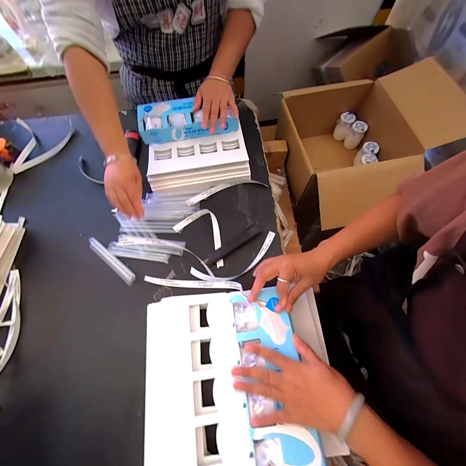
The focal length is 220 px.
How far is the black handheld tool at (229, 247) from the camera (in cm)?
52.2
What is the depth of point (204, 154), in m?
0.59
